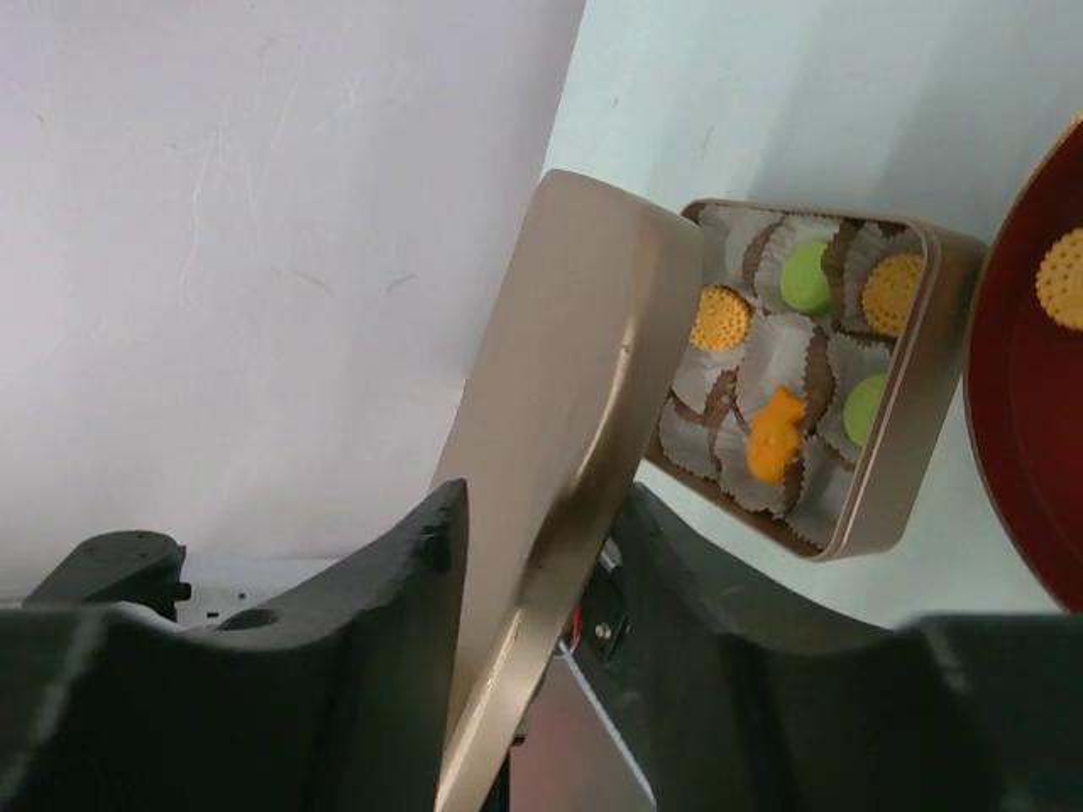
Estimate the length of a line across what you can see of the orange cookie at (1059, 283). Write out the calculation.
True size: about 3.8 cm
Edge pixels: (1059, 239), (1059, 323)
Size in pixels = 323 - 239 = 84 px
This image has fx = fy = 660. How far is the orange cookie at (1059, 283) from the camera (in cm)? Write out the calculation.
Distance = focal length * true size / size in pixels = 660 * 3.8 / 84 = 29.9 cm
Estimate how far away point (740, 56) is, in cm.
47.5
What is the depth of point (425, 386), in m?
0.84
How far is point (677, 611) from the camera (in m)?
0.08
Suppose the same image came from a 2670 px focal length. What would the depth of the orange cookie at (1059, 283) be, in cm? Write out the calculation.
Distance = focal length * true size / size in pixels = 2670 * 3.8 / 84 = 120.8 cm
